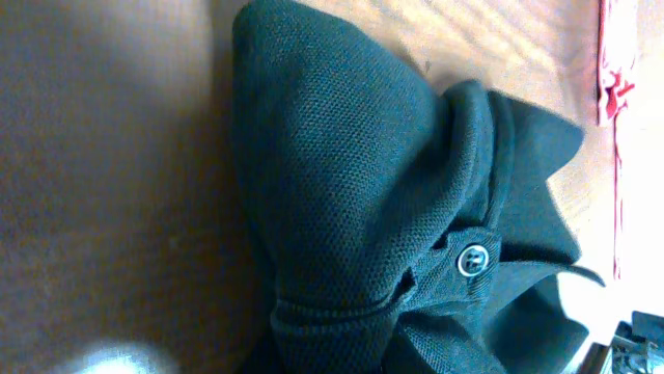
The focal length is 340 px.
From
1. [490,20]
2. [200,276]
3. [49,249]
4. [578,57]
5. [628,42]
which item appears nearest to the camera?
[49,249]

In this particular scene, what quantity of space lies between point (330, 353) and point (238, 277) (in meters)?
0.058

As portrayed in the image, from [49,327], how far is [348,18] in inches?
5.73

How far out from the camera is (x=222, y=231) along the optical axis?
10.8 cm

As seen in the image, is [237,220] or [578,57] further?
[578,57]

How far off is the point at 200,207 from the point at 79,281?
0.035 meters

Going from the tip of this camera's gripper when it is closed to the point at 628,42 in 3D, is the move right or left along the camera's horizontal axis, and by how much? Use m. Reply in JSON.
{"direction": "right", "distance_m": 0.470}

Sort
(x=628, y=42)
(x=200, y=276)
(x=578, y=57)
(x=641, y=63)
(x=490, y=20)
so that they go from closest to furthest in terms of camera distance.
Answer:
1. (x=200, y=276)
2. (x=490, y=20)
3. (x=578, y=57)
4. (x=628, y=42)
5. (x=641, y=63)

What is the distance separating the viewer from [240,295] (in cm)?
11.3

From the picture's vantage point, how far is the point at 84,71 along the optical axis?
0.083 m

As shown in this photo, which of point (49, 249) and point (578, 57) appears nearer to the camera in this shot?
point (49, 249)

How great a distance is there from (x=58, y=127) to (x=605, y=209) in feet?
2.300

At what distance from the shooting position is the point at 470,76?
0.727 feet

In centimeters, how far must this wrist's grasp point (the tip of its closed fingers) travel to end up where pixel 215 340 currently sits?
4.2

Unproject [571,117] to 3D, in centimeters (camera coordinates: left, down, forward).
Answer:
(-27.9, -8.2, 39.4)

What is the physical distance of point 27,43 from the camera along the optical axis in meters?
0.076

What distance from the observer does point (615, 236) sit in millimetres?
613

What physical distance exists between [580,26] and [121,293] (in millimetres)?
537

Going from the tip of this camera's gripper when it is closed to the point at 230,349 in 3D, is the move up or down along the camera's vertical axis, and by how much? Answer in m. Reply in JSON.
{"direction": "down", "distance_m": 0.020}

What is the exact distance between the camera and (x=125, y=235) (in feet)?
0.295

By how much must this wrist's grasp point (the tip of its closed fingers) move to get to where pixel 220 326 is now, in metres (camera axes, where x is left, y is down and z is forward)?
(0.036, 0.011, 0.013)

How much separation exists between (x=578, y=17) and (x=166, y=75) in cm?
49.4

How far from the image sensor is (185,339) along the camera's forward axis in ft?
0.332

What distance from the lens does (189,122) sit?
0.101m

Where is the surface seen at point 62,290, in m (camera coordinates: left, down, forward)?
(0.066, 0.025, 0.081)

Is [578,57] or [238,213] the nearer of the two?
[238,213]

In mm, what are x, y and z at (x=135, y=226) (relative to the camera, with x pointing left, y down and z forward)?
(54, 11, 92)
